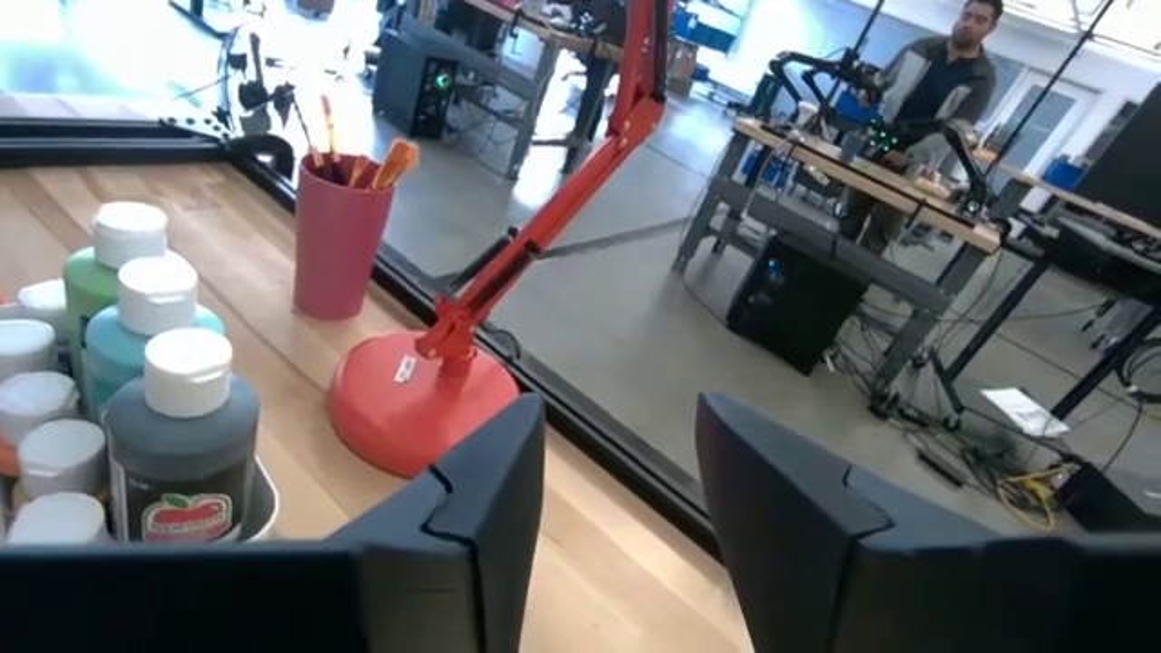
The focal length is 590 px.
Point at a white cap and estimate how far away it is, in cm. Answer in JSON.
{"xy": [187, 352], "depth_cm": 21.1}
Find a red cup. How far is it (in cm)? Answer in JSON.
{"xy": [340, 211], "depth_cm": 46.6}
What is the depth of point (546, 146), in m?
3.914
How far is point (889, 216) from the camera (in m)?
2.789
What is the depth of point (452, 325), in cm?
43.4
